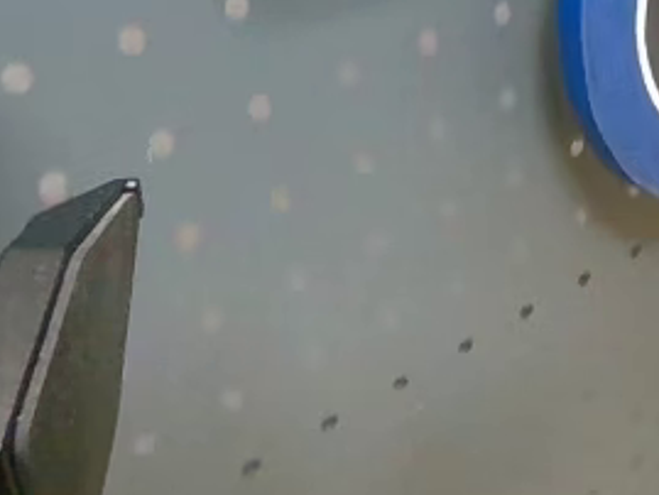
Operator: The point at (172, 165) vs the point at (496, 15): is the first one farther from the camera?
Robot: No.
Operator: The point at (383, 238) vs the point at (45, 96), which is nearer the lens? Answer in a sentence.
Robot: Comparing the point at (383, 238) with the point at (45, 96), the nearer to the camera is the point at (45, 96).
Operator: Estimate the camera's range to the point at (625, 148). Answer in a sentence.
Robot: From the lens, the point at (625, 148) is about 288 millimetres away.
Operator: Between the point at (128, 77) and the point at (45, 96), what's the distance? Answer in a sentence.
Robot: Measured point to point, the point at (128, 77) and the point at (45, 96) are 18 millimetres apart.
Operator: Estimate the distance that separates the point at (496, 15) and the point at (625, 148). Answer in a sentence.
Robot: The Euclidean distance from the point at (496, 15) to the point at (625, 148) measures 62 millimetres.
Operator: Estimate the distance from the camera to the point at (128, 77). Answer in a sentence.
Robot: The distance from the camera to the point at (128, 77) is 213 millimetres.
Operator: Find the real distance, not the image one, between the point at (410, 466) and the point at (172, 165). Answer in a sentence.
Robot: The distance separating the point at (410, 466) and the point at (172, 165) is roughly 133 millimetres.
